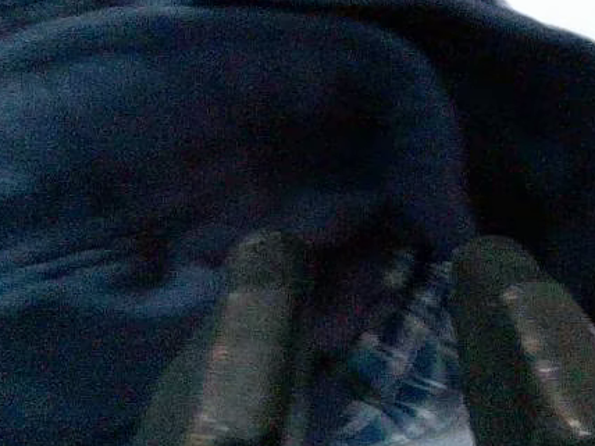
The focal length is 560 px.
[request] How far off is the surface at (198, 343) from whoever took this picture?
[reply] 68 mm
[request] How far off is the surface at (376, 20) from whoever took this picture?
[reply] 124 mm
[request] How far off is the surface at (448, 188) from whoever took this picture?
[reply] 126 mm
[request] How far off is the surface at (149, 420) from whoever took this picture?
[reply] 62 mm
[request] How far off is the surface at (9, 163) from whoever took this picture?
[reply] 106 mm
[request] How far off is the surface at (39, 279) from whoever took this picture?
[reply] 99 mm
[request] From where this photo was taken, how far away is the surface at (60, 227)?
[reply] 106 mm
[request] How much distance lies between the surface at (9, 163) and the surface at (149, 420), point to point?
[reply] 65 mm
